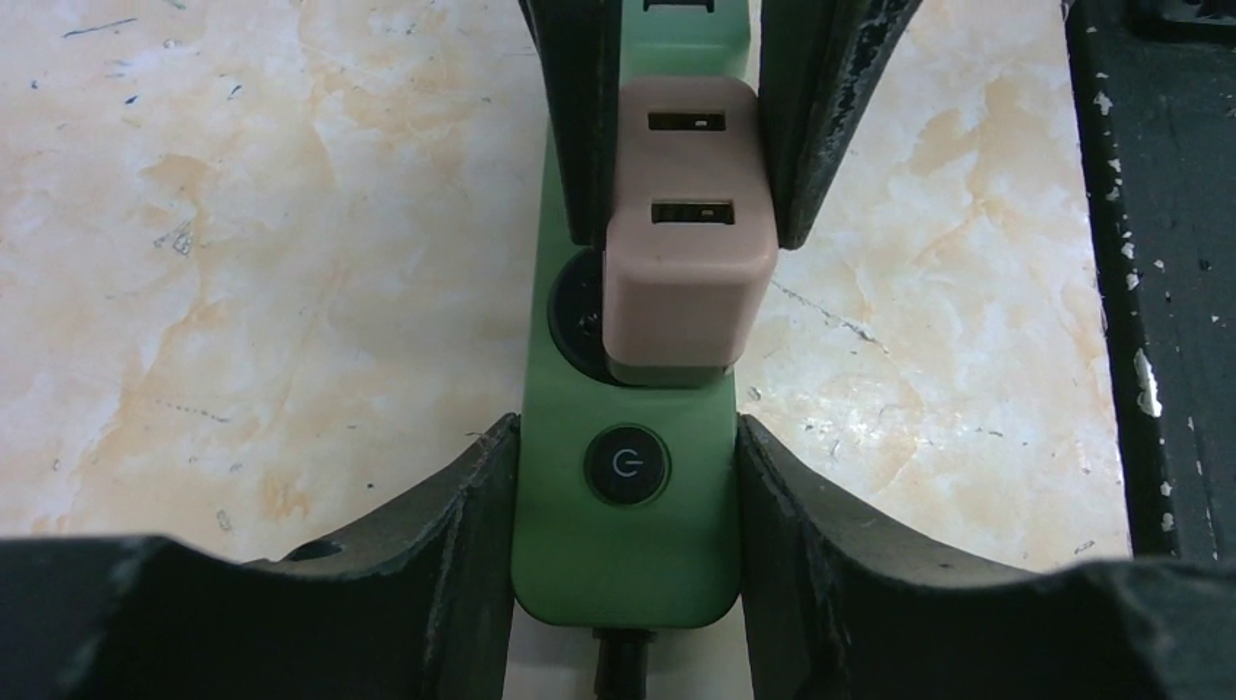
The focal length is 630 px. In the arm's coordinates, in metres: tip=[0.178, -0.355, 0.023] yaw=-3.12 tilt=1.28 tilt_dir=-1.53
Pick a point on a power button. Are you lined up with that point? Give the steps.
Power button: at (624, 463)
Spot straight below the gripper: (628, 431)
Offset right in the image ≈ 0.000 m
Offset up in the image ≈ -0.013 m
Image right, in the arm's axes = (cos(yaw), sin(yaw)) = (cos(-3.12), sin(-3.12)) = (-1.000, -0.022)
Image up, in the arm's axes = (-sin(yaw), cos(yaw)) = (0.022, -1.000)
Move = offset right · image right + offset up · image up = 0.000 · (-1.000, -0.022) + (-0.013) · (0.022, -1.000) = (0.000, 0.013) m
Target = tip + move = (0.178, -0.355) + (0.000, 0.013) = (0.178, -0.342) m
Length of the move = √(0.000² + 0.013²) = 0.013 m
Lined up (within 0.02 m)? 0.013 < 0.02, so yes
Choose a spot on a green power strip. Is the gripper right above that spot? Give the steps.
Green power strip: at (615, 565)
Spot straight below the gripper: (628, 431)
Offset right in the image ≈ -0.002 m
Offset up in the image ≈ -0.031 m
Image right, in the arm's axes = (cos(yaw), sin(yaw)) = (cos(-3.12), sin(-3.12)) = (-1.000, -0.022)
Image up, in the arm's axes = (-sin(yaw), cos(yaw)) = (0.022, -1.000)
Move = offset right · image right + offset up · image up = -0.002 · (-1.000, -0.022) + (-0.031) · (0.022, -1.000) = (0.001, 0.031) m
Target = tip + move = (0.178, -0.355) + (0.001, 0.031) = (0.179, -0.324) m
Length of the move = √(0.001² + 0.031²) = 0.031 m
Lined up (within 0.02 m)? 0.031 ≥ 0.02, so no
